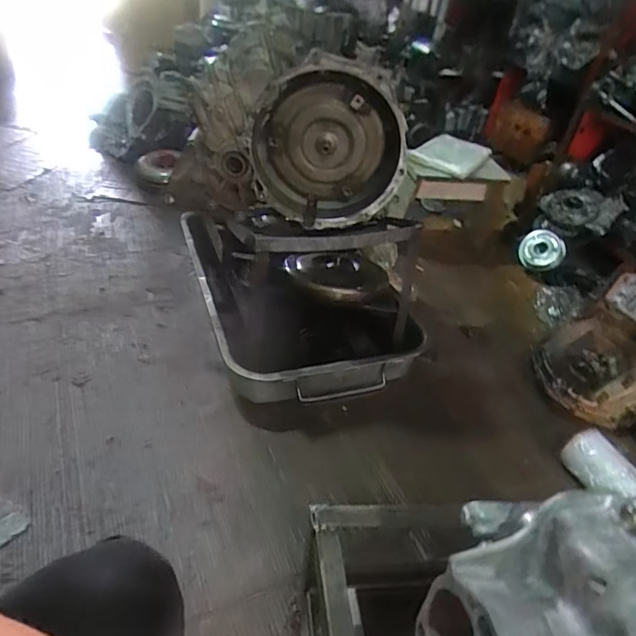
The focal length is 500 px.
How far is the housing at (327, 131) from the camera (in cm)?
110.8
